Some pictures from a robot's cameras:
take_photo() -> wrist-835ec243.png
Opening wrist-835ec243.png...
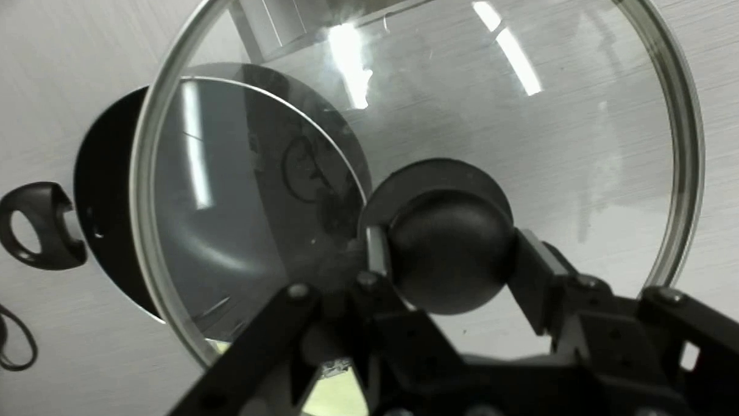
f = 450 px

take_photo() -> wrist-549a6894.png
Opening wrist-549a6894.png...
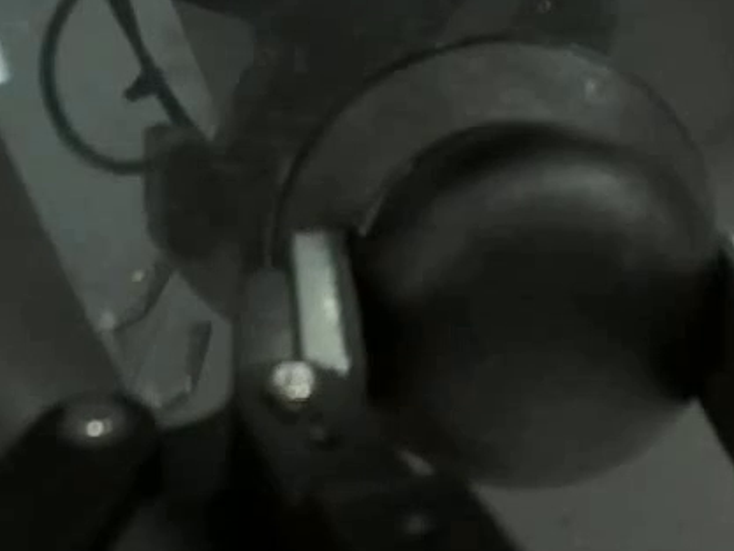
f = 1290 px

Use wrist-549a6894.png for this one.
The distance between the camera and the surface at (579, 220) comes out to 15.5 cm.
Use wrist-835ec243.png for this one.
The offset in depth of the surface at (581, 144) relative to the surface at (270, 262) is 20.9 cm.
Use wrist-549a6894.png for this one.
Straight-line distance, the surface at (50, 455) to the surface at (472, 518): 3.8 cm.
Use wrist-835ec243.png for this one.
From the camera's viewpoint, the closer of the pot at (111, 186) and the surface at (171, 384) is the pot at (111, 186).
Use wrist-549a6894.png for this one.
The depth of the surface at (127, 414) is 12.0 cm.
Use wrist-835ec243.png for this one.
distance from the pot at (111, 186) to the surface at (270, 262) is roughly 23.6 cm
